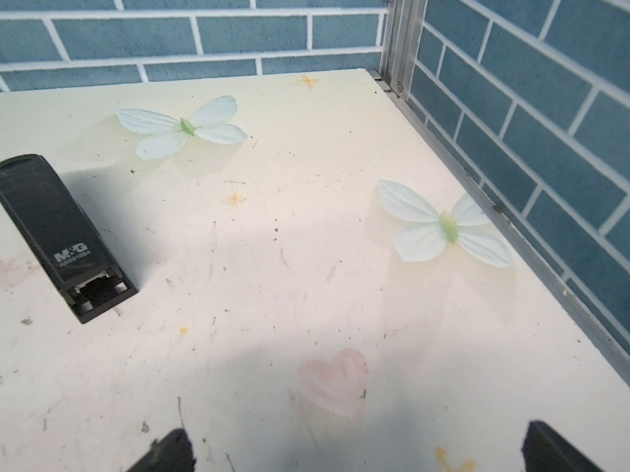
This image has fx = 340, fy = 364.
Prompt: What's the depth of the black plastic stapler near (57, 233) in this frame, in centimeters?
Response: 17.6 cm

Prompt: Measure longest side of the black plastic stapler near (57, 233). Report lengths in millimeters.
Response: 102 mm

